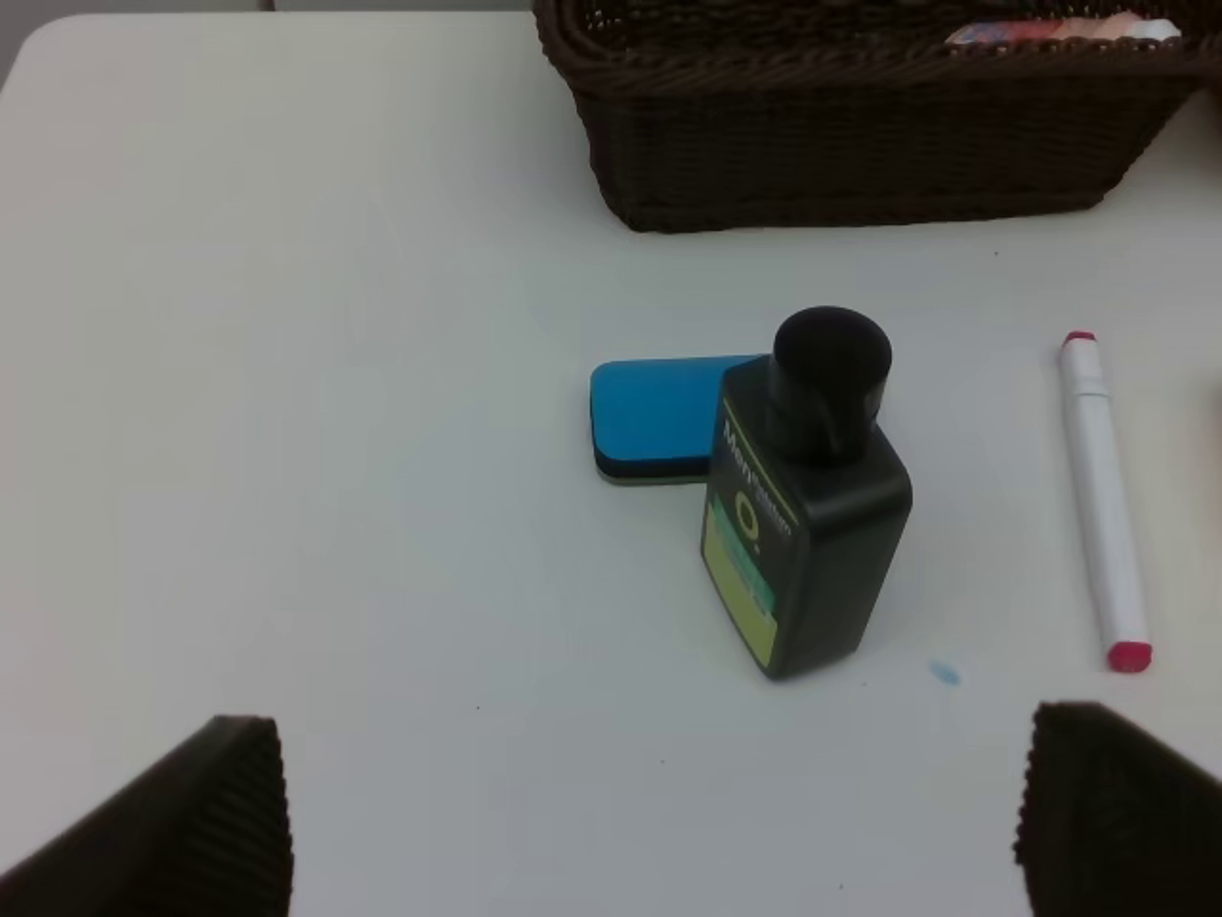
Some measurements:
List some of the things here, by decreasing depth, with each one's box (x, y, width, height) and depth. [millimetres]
dark brown wicker basket: [535, 0, 687, 231], 455 mm
white marker pen: [1060, 331, 91, 341], 422 mm
black bottle: [701, 308, 212, 370], 322 mm

